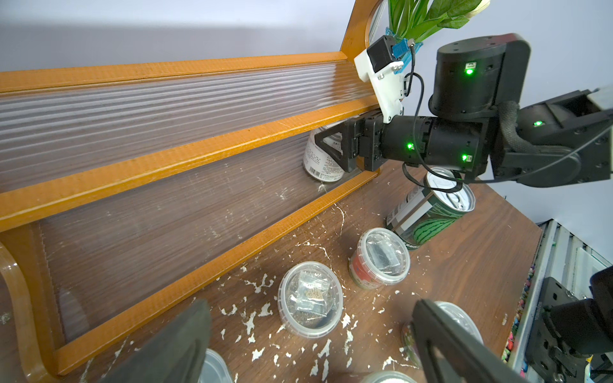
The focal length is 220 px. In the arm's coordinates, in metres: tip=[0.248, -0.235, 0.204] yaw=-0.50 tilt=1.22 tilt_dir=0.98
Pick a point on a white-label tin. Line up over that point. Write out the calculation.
White-label tin: pixel (319, 166)
Going straight down, the gripper lands at: (265, 361)
Error right in the image ≈ 0.051 m
Error up in the image ≈ 0.246 m
Image right, in the arm's axes = (cos(yaw), sin(yaw)) = (cos(-0.50), sin(-0.50)) = (0.878, -0.479)
Image up, in the arm's axes = (-sin(yaw), cos(yaw)) = (0.479, 0.878)
Move = error right * image right + error up * image up = 0.051 * (0.878, -0.479) + 0.246 * (0.479, 0.878) = (0.163, 0.192) m
Goal = tip + move = (0.248, -0.235) + (0.163, 0.192) = (0.411, -0.043) m
Distance to move = sqrt(0.163^2 + 0.192^2) = 0.252 m
Already lined up (within 0.02 m)? 0.252 >= 0.02, so no
